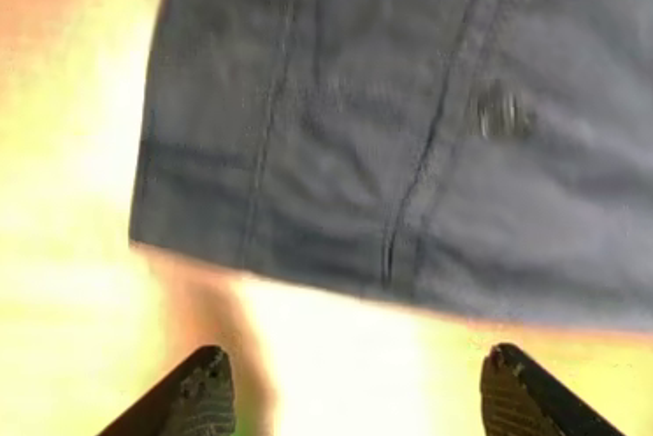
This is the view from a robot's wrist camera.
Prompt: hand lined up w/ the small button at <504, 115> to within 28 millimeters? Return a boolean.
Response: False

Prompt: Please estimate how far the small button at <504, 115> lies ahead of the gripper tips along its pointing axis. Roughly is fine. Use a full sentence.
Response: Along where the gripper points, the separation between its tips and the small button at <504, 115> is 127 millimeters.

